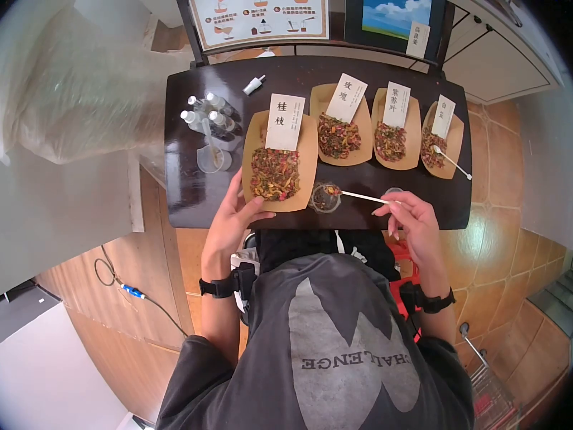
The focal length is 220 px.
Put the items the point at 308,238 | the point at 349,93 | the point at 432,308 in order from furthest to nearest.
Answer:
the point at 308,238
the point at 349,93
the point at 432,308

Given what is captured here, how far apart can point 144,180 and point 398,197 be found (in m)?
1.22

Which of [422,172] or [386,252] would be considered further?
[386,252]

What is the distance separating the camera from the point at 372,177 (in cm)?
51.9

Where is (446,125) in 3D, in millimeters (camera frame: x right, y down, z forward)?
(379, -212, 383)

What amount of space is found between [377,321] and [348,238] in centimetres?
24.1

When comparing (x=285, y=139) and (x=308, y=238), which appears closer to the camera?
(x=285, y=139)

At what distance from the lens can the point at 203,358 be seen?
270mm

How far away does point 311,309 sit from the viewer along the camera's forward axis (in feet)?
0.97

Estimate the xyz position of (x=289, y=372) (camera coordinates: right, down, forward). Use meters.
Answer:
(0.006, 0.170, 0.194)

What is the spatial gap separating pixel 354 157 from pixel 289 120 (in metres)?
0.16

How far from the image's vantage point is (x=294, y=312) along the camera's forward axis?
293 mm

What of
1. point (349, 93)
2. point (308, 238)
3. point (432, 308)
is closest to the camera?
point (432, 308)

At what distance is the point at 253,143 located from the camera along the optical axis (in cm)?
35.3

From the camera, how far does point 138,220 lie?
109.6 cm

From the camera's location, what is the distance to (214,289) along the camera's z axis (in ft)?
1.12

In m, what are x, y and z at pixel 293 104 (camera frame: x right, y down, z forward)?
(0.014, -0.178, 0.323)

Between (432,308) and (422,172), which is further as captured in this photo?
(422,172)

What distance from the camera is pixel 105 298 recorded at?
125.1cm

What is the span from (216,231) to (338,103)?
13.35 inches

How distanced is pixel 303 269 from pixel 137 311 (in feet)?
5.05

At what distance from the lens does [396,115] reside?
15.59 inches

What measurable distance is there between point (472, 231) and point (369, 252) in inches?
42.30
